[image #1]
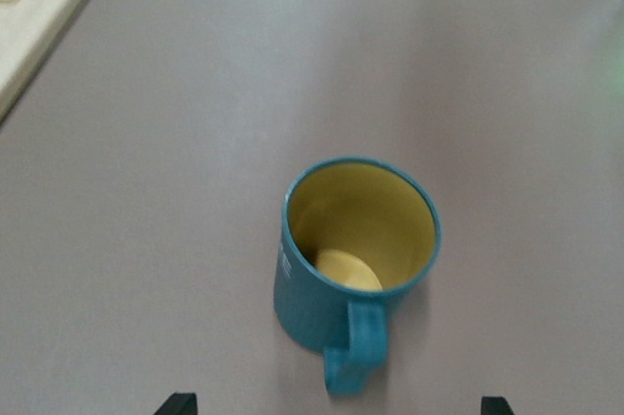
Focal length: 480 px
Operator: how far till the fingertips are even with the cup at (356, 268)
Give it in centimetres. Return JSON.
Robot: {"result_cm": 16.2}
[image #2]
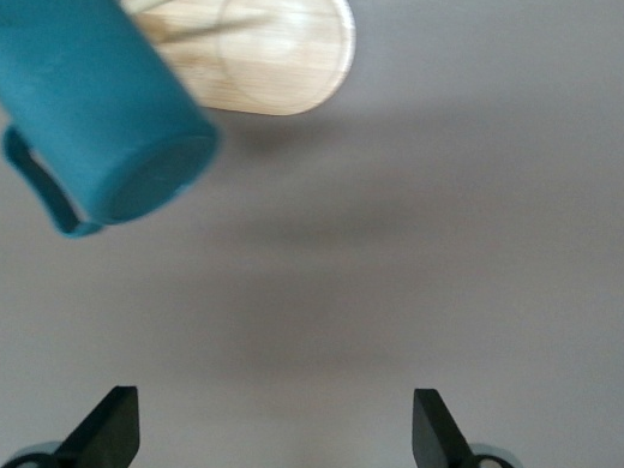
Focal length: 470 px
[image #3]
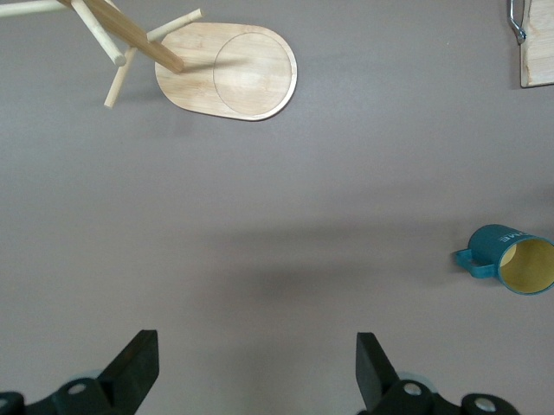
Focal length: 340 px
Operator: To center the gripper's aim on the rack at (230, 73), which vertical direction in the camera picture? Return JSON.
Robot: {"result": "up"}
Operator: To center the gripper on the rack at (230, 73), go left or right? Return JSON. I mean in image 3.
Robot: {"result": "left"}
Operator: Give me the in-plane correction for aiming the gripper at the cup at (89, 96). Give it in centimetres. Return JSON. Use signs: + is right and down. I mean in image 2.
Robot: {"right_cm": -8.3, "down_cm": -11.2}
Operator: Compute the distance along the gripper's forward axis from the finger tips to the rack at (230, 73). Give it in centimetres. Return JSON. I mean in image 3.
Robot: {"result_cm": 36.3}
